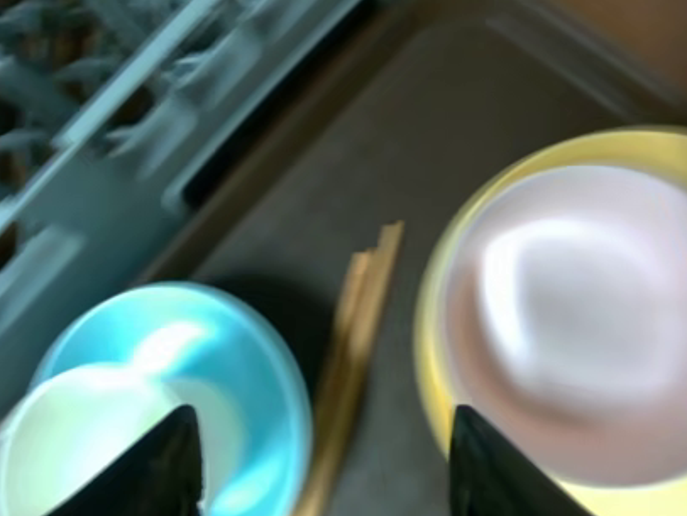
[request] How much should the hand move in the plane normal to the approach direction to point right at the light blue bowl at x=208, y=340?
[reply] left by 0.054 metres, down by 0.079 metres
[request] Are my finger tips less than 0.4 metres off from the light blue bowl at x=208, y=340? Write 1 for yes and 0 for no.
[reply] 1
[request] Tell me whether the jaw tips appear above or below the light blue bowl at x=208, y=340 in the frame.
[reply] below
